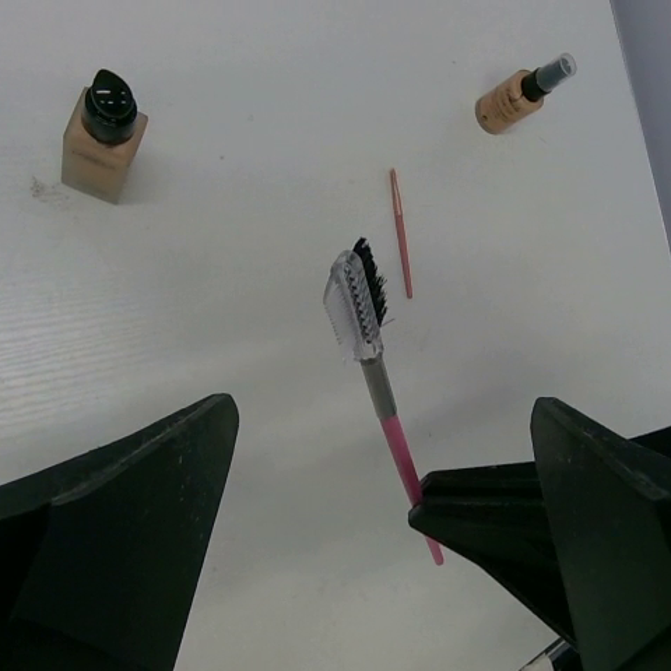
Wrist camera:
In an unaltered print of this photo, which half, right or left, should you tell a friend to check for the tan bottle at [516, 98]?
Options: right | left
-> right
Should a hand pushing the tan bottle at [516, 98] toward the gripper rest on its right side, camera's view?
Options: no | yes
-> yes
